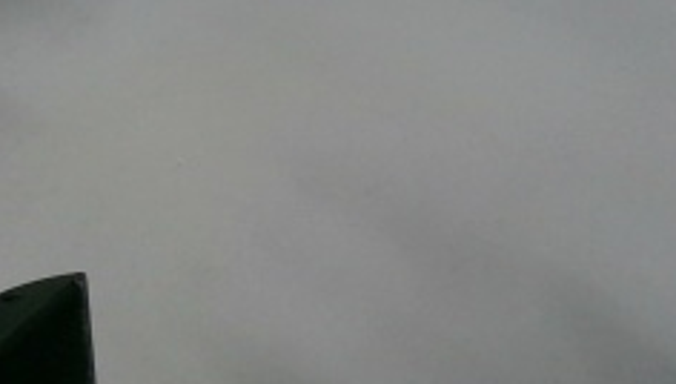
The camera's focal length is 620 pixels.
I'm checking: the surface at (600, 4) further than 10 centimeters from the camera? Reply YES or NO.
YES
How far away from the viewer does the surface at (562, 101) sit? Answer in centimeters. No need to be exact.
20 centimeters.
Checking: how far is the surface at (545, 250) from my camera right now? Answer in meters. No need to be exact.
I'd say 0.17 meters.
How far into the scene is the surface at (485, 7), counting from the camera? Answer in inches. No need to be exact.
The depth is 10 inches.
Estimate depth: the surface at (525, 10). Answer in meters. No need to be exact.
The surface at (525, 10) sits about 0.24 meters away.
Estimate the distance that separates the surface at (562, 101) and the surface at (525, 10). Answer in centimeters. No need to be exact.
That's roughly 5 centimeters.
